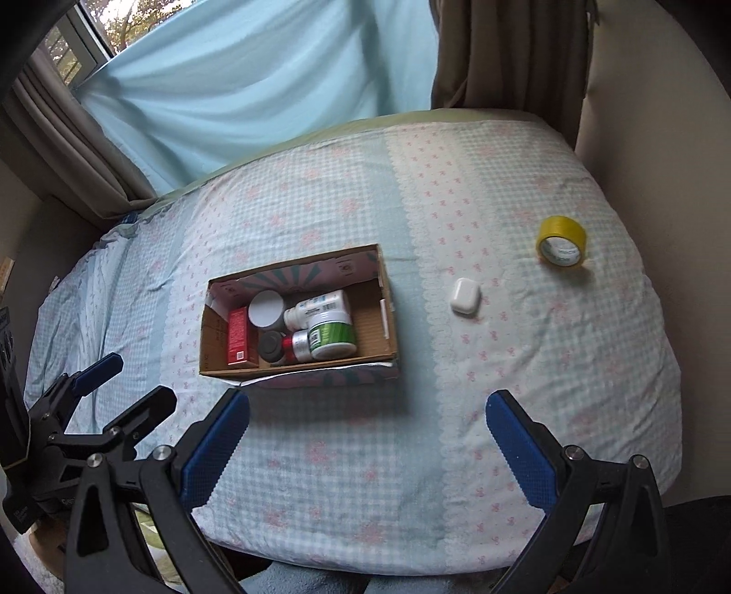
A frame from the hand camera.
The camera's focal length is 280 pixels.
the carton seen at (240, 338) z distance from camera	44.7 cm.
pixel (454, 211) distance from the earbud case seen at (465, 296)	18.4 cm.
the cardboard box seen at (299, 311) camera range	43.8 cm.
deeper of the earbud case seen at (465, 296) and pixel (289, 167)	Pixel (289, 167).
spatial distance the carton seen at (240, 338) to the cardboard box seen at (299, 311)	12.1 cm.
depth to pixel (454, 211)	49.4 cm.
